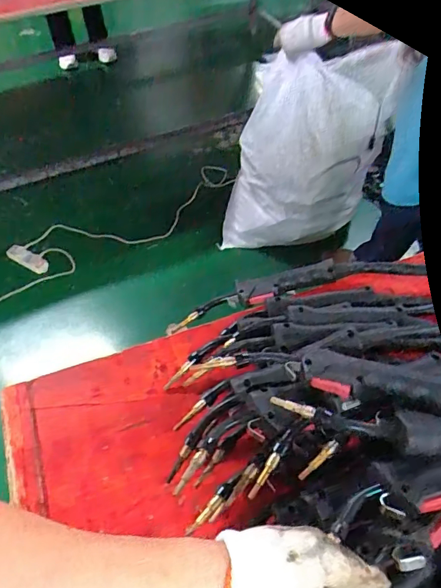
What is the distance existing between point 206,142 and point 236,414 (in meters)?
1.801

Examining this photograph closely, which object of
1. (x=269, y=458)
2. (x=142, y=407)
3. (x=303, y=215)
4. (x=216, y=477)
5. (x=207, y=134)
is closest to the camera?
(x=269, y=458)

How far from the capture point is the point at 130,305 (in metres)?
1.913

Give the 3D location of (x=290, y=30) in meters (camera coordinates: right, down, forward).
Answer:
(0.177, -0.663, 1.183)

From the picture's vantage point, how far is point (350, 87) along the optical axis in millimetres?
1232

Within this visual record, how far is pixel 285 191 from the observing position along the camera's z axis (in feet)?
5.013

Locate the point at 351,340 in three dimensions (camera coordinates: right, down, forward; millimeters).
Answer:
(149, 53, 536)

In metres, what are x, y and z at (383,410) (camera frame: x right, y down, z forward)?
(0.155, 0.111, 0.449)

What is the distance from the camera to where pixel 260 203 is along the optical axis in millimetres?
1652

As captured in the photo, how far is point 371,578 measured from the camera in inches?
13.45

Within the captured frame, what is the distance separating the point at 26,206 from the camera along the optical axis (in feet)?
5.821

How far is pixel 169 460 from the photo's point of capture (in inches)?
22.11

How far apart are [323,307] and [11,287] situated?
148.1cm

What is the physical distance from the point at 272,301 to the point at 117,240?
134.6 centimetres

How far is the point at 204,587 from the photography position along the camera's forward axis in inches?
11.67

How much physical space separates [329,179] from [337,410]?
44.20 inches

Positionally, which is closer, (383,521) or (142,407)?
(383,521)

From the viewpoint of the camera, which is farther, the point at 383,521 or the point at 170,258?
the point at 170,258

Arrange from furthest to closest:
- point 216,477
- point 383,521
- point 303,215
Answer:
point 303,215 → point 216,477 → point 383,521

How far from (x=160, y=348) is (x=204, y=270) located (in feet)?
4.115

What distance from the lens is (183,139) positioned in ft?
6.763

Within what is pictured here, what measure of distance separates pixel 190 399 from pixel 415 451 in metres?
0.277

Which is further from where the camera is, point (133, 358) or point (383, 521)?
point (133, 358)
